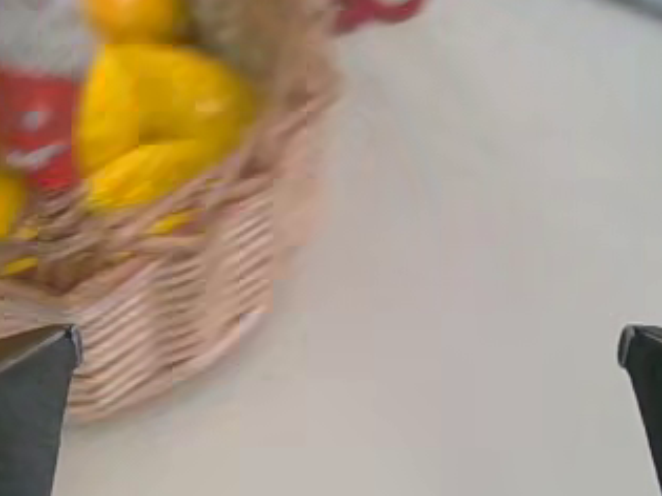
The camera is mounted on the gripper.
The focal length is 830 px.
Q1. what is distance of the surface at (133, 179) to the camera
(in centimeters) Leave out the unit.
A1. 25.9

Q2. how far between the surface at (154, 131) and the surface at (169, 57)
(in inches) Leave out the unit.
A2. 1.3

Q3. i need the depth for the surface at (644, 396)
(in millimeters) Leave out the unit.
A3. 101

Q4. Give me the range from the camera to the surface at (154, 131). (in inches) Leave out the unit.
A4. 11.1

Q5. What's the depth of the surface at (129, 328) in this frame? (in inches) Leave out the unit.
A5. 8.8

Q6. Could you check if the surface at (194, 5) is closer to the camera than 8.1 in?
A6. No

